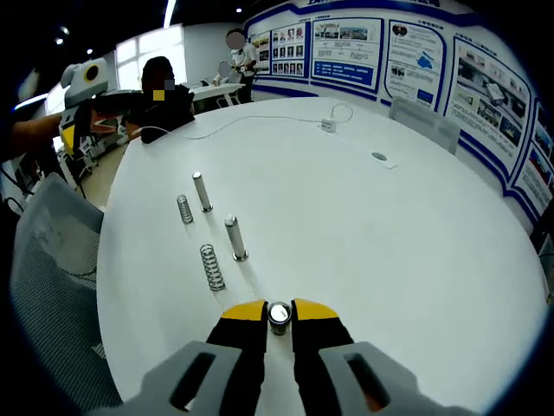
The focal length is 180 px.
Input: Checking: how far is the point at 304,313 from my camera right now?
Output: about 8.3cm
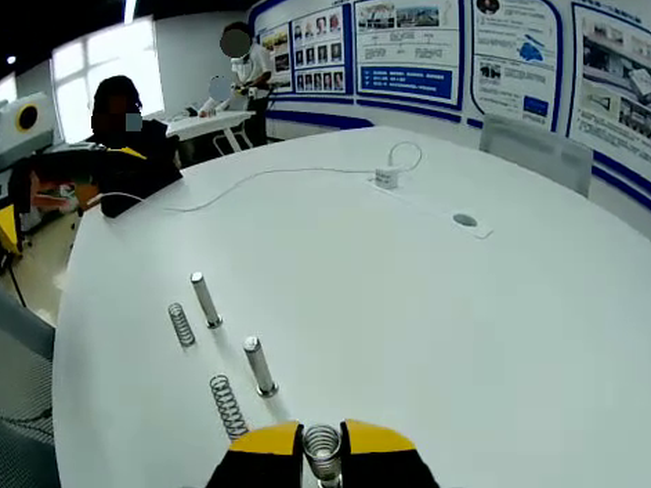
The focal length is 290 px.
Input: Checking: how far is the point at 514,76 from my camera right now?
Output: about 142.5cm
